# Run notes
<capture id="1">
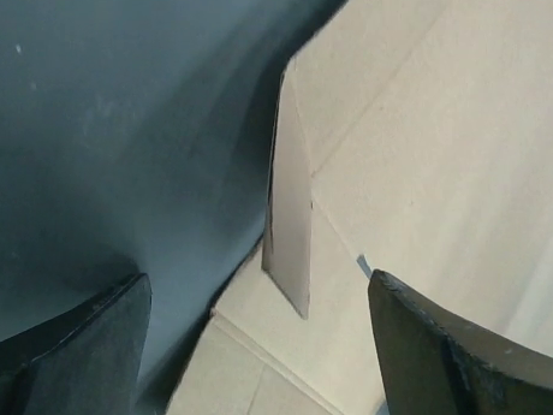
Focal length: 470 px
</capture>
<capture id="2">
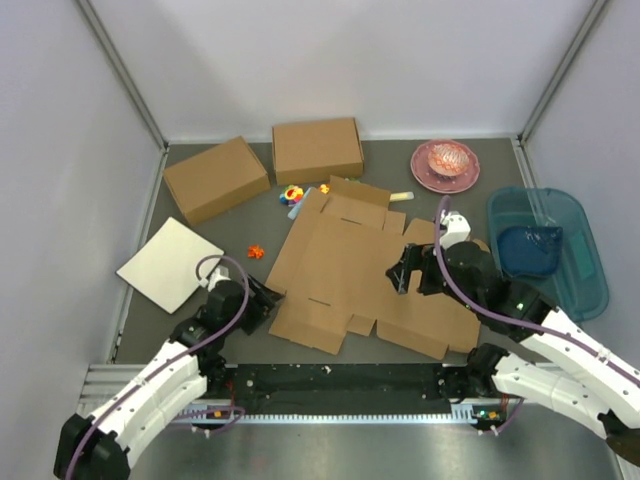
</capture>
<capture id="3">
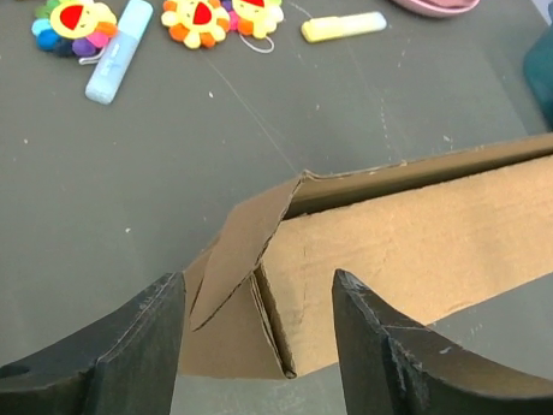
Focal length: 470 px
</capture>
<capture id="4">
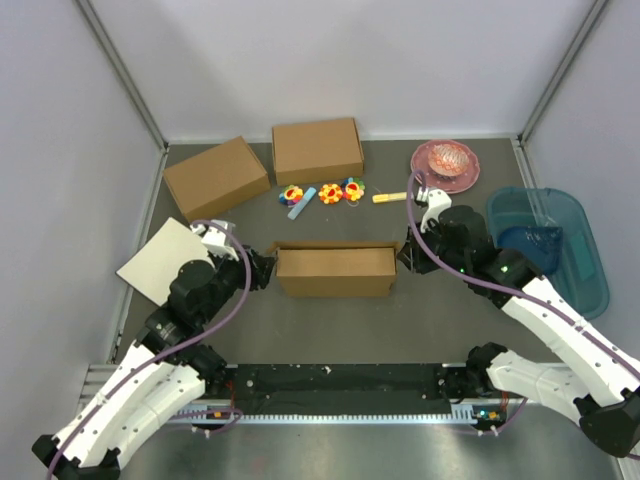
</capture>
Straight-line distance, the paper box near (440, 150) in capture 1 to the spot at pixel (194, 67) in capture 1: 15.4 centimeters.
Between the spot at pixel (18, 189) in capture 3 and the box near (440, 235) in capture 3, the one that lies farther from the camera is the spot at pixel (18, 189) in capture 3.
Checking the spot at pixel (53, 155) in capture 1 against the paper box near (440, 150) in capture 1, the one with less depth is the spot at pixel (53, 155) in capture 1.
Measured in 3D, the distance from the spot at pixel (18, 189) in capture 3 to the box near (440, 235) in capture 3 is 29.5 centimeters.
